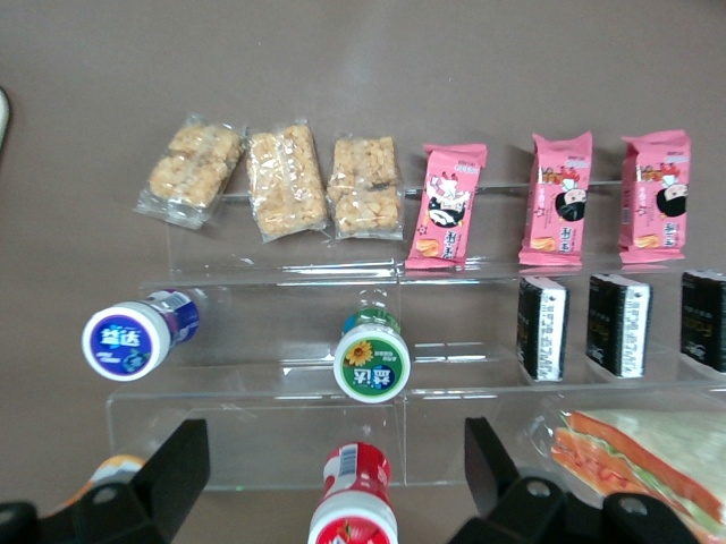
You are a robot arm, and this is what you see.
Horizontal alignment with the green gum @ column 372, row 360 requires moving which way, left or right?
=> right
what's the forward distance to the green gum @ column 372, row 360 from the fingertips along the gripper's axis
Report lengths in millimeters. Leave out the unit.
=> 154
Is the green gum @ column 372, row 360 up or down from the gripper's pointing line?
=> down
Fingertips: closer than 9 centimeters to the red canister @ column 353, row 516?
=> no
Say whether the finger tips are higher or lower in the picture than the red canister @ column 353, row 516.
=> higher
